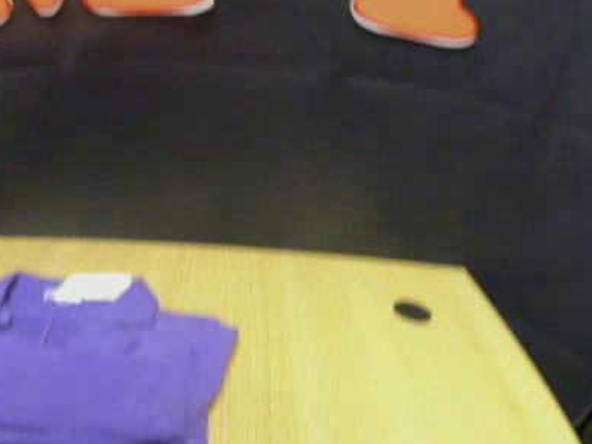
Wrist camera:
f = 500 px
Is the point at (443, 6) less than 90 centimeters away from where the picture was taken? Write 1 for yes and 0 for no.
1
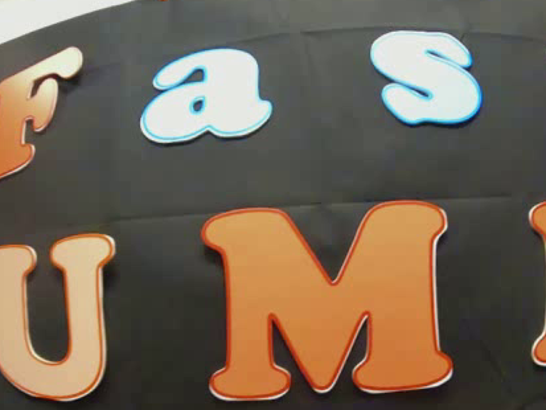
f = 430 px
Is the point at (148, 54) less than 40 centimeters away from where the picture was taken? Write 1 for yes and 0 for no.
0
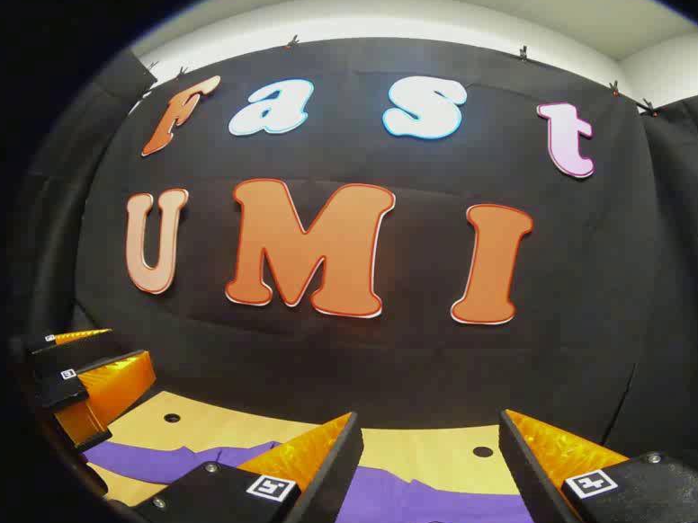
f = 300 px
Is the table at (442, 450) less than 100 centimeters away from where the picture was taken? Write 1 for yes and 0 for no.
1
